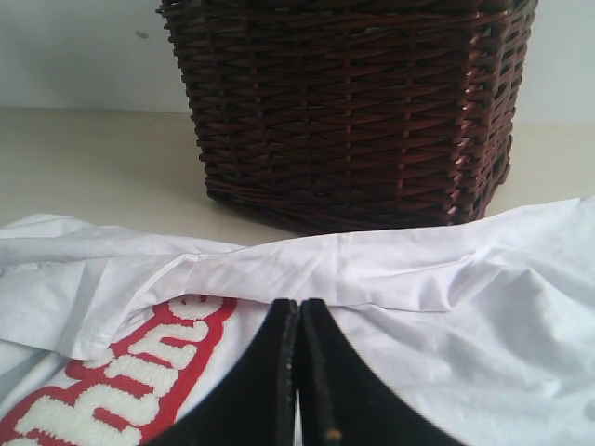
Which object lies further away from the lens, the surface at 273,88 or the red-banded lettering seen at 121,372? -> The surface at 273,88.
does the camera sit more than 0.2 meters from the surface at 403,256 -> Yes.
